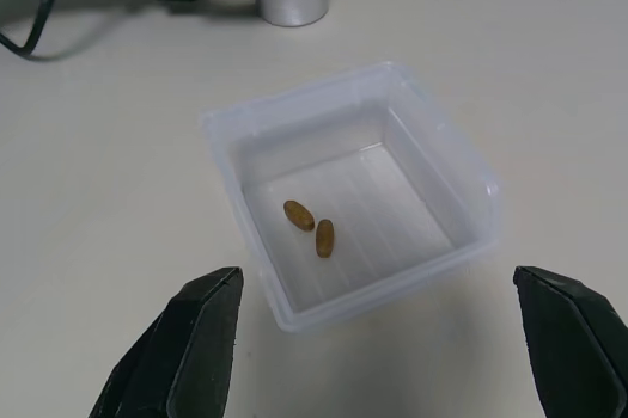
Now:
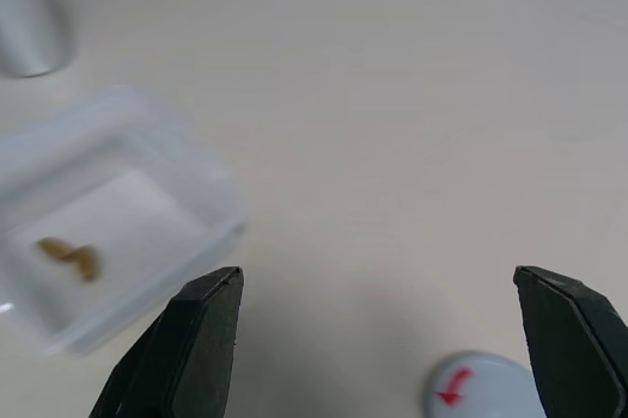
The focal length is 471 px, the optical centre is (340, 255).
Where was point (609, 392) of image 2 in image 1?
on the gripper
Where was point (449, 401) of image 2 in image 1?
out of view
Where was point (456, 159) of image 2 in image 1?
out of view
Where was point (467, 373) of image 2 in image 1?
out of view
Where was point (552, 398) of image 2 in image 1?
on the gripper
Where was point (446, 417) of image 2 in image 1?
out of view
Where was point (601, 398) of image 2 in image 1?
on the gripper
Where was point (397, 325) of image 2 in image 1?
out of view
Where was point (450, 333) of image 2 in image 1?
out of view
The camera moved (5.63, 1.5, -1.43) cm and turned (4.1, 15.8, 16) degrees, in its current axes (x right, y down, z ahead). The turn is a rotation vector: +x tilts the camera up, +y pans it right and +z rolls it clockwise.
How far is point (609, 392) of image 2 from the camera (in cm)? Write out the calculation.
In image 1: it moves with the camera, so can't triangulate
Depth by eye ≈ 7.9 cm
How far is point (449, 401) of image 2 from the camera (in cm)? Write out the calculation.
In image 1: out of view, so can't triangulate
Depth by eye ≈ 19.4 cm
